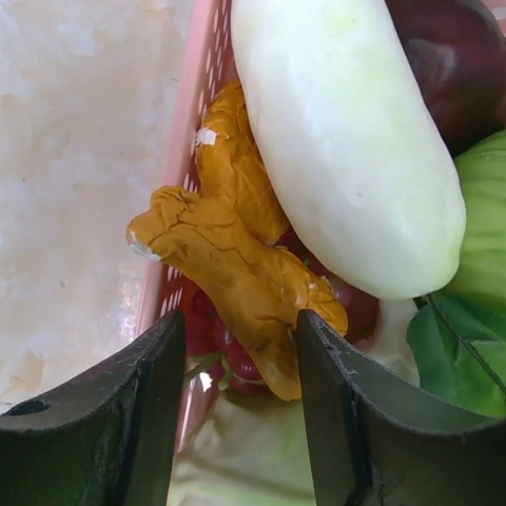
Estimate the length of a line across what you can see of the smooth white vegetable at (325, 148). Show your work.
Physical size: about 5.1 cm
Endpoints: (267, 173), (425, 107)
Size in the image = sqrt((425 - 267)^2 + (173 - 107)^2) = 171 px
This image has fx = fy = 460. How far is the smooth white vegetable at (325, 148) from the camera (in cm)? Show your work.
Distance = focal length * physical size / size in the image = 460 * 5.1 / 171 = 13.7 cm
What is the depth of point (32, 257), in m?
0.224
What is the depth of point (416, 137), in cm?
13.4
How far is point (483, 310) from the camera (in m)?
0.154
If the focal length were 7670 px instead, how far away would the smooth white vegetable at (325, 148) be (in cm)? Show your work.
Distance = focal length * physical size / size in the image = 7670 * 5.1 / 171 = 228.8 cm
